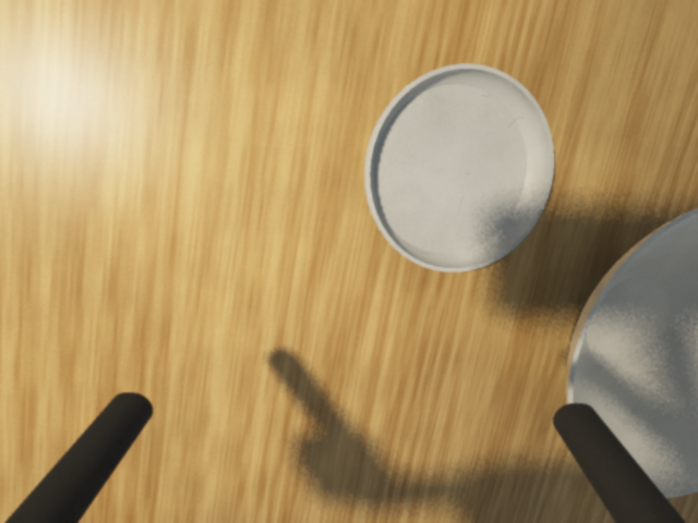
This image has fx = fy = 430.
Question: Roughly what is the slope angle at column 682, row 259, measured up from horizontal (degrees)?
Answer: 40

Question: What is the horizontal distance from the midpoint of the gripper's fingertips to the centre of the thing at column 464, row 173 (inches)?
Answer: 3.4

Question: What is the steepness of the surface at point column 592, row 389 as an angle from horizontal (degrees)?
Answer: 40

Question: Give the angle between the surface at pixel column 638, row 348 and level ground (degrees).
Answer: 0

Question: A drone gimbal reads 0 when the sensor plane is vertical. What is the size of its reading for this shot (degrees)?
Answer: 72

